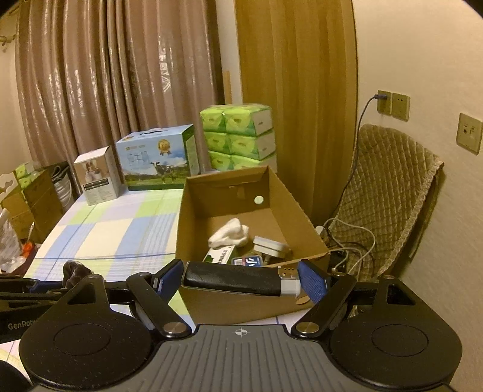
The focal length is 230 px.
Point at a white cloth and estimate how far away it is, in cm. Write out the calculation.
Position in the image: (234, 233)
Opposite edges: (214, 233), (248, 231)
Apparent size = √((248 - 214)² + (233 - 231)²) = 34 px
Physical size ≈ 7.3 cm
Distance from the camera = focal length · physical size / apparent size = 230 · 7.3 / 34 = 49.4 cm
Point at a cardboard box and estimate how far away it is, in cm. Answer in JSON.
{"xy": [96, 170], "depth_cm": 68.3}
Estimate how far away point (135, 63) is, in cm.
121.0
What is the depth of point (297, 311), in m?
0.347
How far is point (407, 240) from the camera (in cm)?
58.5
